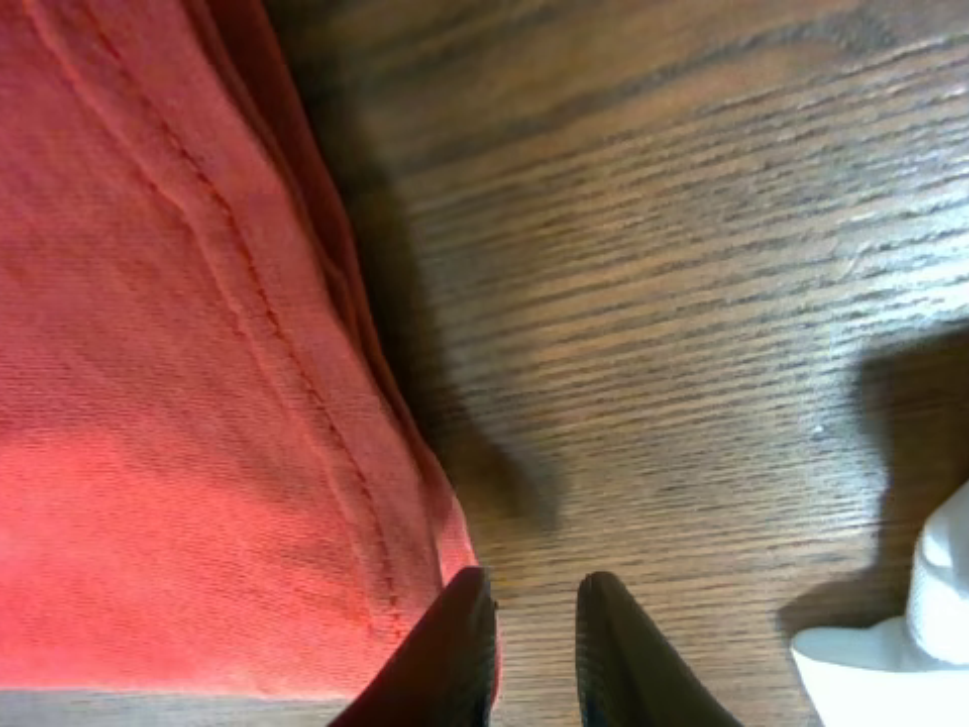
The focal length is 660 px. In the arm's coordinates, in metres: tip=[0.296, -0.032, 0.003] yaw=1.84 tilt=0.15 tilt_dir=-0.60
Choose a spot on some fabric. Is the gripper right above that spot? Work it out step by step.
Fabric: at (178, 517)
Going straight down, the gripper lands at: (543, 527)
Gap right in the picture ≈ -0.066 m
Gap up in the picture ≈ -0.005 m
Picture right, in the arm's axes = (cos(yaw), sin(yaw)) = (cos(1.84), sin(1.84)) = (-0.266, 0.964)
Picture up, in the arm's axes = (-sin(yaw), cos(yaw)) = (-0.964, -0.266)
Move = gap right · picture right + gap up · picture up = -0.066 · (-0.266, 0.964) + (-0.005) · (-0.964, -0.266) = (0.022, -0.062) m
Target = tip + move = (0.296, -0.032) + (0.022, -0.062) = (0.318, -0.094) m
Distance to move = √(0.022² + (-0.062)²) = 0.066 m
Lined up (within 0.02 m)? 0.066 ≥ 0.02, so no
